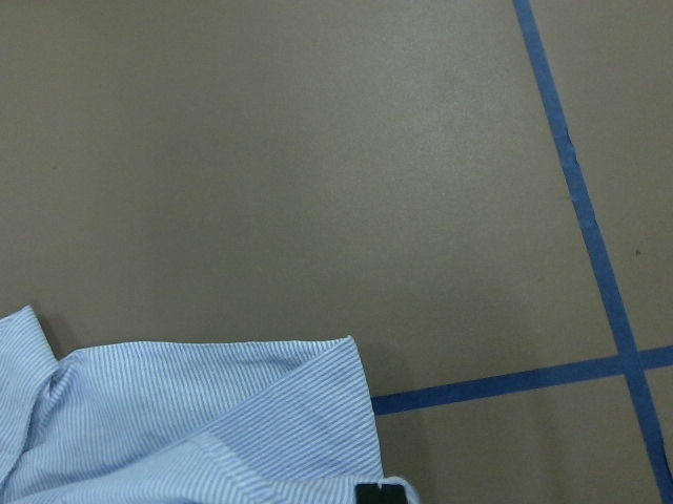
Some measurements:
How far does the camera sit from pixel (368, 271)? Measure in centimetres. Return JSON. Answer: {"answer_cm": 29}
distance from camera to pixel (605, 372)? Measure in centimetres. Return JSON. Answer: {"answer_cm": 26}
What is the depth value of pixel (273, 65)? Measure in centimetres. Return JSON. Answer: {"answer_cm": 33}
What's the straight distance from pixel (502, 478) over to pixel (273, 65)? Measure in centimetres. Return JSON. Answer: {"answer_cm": 28}
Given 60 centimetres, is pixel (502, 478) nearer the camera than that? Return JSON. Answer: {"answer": true}
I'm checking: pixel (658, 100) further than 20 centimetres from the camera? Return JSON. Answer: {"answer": true}
